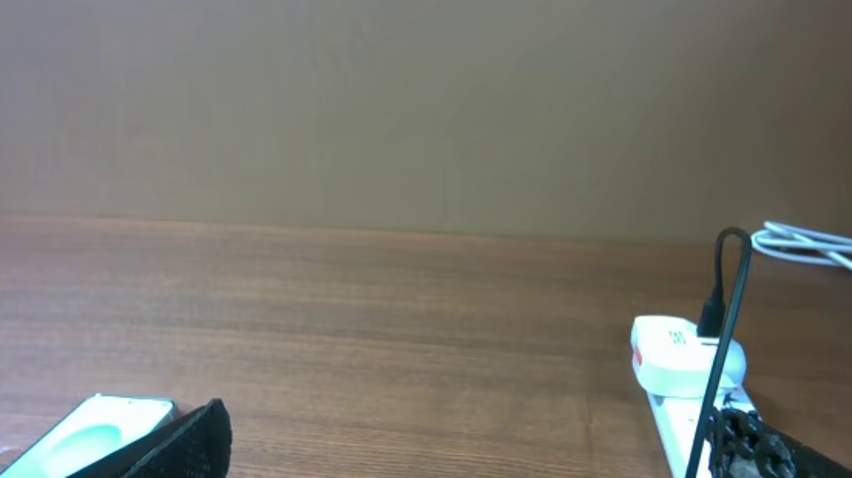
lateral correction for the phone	24 cm to the left.
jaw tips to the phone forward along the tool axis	18 cm.
